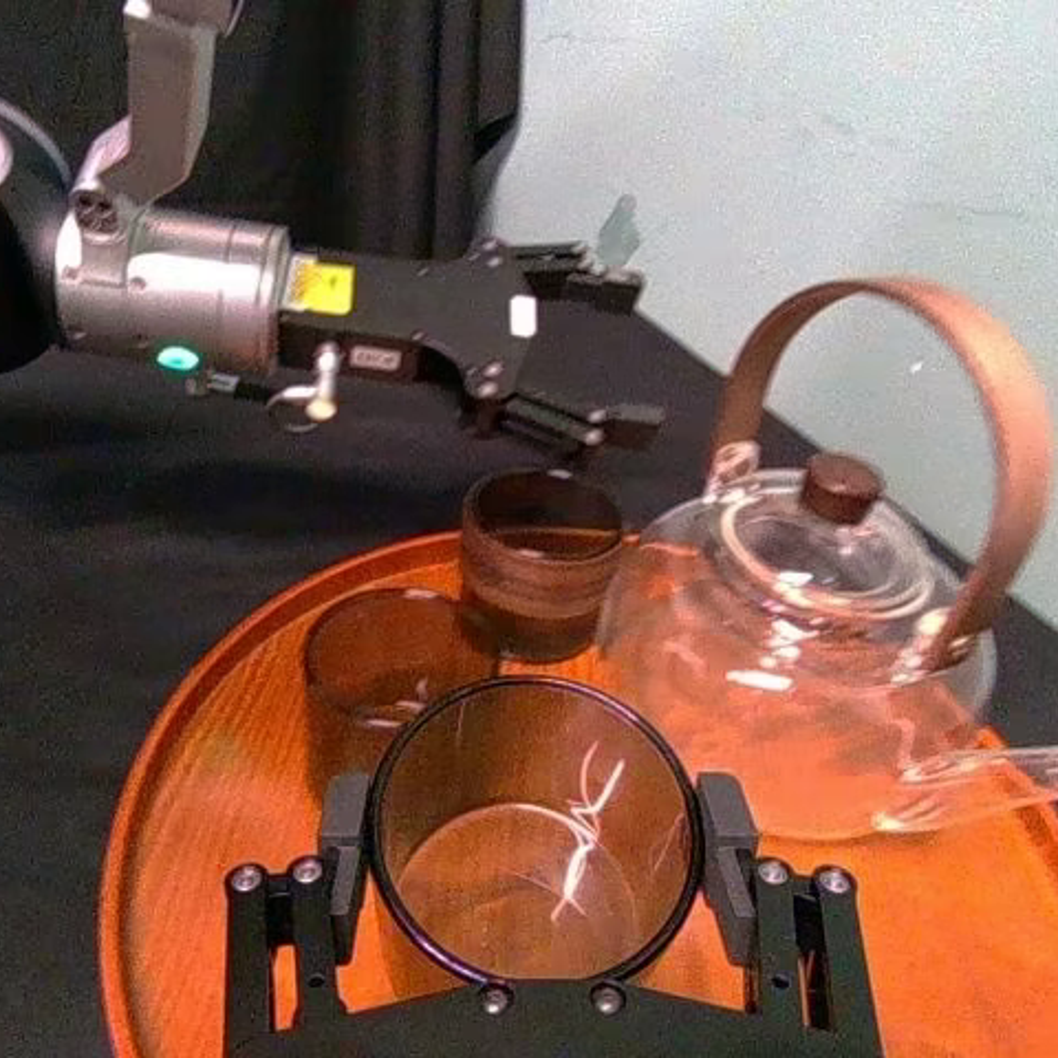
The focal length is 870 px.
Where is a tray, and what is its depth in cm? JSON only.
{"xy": [995, 946], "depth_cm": 28.8}
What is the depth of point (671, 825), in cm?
18.1
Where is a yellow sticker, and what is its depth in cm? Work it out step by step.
Pixel: (325, 287)
Edges: (294, 281), (354, 293)
Span in pixels = sqrt((354 - 294)^2 + (293 - 281)^2) = 61 px
Real span: about 2.4 cm
Depth = focal length * real span / span in pixels = 870 * 2.4 / 61 = 34.2 cm
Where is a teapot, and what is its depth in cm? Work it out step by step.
Pixel: (785, 627)
Edges: (793, 296), (861, 834)
Span in pixels = sqrt((861 - 793)^2 + (834 - 296)^2) = 542 px
Real span: about 18.7 cm
Depth = focal length * real span / span in pixels = 870 * 18.7 / 542 = 30.0 cm
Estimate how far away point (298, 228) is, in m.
1.023
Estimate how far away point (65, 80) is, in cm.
89.2
